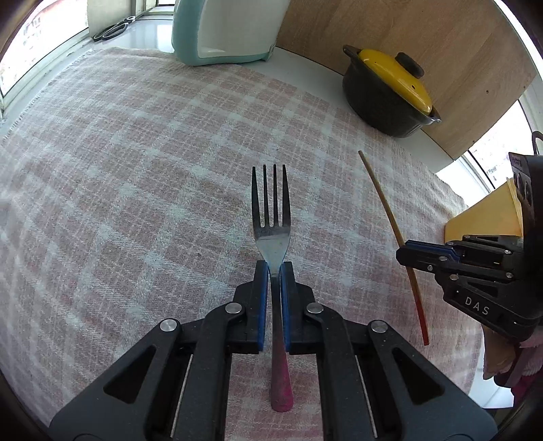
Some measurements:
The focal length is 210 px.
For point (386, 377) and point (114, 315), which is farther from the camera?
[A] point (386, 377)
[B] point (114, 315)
[B]
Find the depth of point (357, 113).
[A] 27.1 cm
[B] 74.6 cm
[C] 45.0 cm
[A]
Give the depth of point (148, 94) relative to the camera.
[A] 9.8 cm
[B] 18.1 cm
[B]
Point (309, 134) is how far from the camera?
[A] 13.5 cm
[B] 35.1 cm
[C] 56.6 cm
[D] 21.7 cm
[D]
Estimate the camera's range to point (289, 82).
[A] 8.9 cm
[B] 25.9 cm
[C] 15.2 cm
[B]
